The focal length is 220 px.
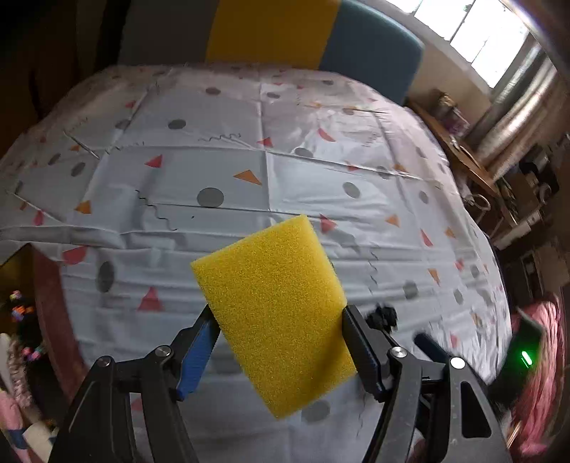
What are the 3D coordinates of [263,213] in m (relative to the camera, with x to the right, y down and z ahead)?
(-0.018, -0.039, 0.244)

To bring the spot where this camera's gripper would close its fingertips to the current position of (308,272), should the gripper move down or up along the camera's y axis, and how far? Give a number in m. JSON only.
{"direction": "up", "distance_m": 0.023}

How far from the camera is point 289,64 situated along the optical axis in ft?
1.733

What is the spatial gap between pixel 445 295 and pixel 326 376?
29.9 cm

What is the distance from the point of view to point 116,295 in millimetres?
159

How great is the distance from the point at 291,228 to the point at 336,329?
58 millimetres

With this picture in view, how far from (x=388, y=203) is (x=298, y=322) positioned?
29.0 centimetres

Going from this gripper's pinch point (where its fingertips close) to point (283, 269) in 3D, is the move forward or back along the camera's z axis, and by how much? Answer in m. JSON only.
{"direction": "back", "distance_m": 0.023}

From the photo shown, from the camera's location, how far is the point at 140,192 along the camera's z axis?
21.3 centimetres

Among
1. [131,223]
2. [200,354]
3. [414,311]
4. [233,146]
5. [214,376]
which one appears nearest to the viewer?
[200,354]

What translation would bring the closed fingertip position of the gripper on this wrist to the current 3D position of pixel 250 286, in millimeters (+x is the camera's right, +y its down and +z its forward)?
(-14, -17, -28)

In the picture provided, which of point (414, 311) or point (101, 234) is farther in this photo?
point (414, 311)

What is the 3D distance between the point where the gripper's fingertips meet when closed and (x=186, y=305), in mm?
97

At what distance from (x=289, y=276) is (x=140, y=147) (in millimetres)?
292

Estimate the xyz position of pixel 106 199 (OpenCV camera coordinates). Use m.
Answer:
(-0.206, -0.059, 0.195)

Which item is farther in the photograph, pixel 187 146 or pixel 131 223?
pixel 187 146

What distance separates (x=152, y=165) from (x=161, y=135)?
0.071 meters

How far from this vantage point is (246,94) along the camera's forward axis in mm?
366

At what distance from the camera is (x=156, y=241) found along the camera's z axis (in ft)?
0.636

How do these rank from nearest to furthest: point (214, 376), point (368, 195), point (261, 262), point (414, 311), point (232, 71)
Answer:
1. point (261, 262)
2. point (214, 376)
3. point (414, 311)
4. point (368, 195)
5. point (232, 71)

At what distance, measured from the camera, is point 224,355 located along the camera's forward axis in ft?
0.553

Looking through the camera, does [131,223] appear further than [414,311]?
No

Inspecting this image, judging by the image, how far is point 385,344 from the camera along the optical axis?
78mm

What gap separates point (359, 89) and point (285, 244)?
0.587 m

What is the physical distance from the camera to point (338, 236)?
260mm

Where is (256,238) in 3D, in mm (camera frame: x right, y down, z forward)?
(-12, -5, 110)

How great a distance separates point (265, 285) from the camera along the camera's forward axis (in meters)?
0.104
